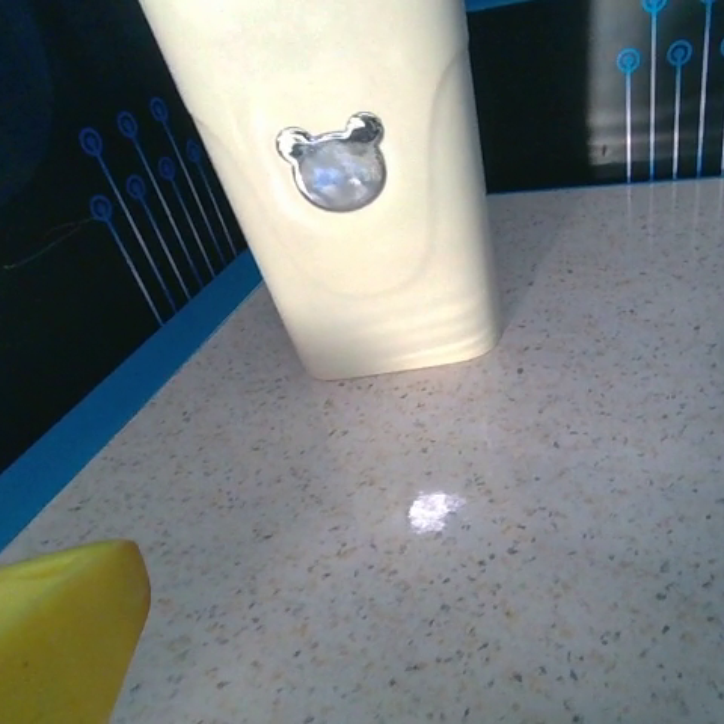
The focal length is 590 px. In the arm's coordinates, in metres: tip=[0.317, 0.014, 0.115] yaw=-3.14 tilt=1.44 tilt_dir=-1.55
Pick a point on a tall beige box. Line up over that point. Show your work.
Tall beige box: pixel (346, 181)
Going straight down, the gripper lands: below the image
Error right in the image: about -0.043 m
Error up in the image: about 0.205 m
Image right, in the arm's axes = (cos(yaw), sin(yaw)) = (cos(-3.14), sin(-3.14)) = (-1.000, -0.002)
Image up, in the arm's axes = (-sin(yaw), cos(yaw)) = (0.002, -1.000)
Move = error right * image right + error up * image up = -0.043 * (-1.000, -0.002) + 0.205 * (0.002, -1.000) = (0.043, -0.205) m
New position = tip + move = (0.317, 0.014) + (0.043, -0.205) = (0.360, -0.191) m
Length of the move = sqrt(0.043^2 + (-0.205)^2) = 0.209 m
Lined up before the move (within 0.02 m)? 0.209 >= 0.02, so no
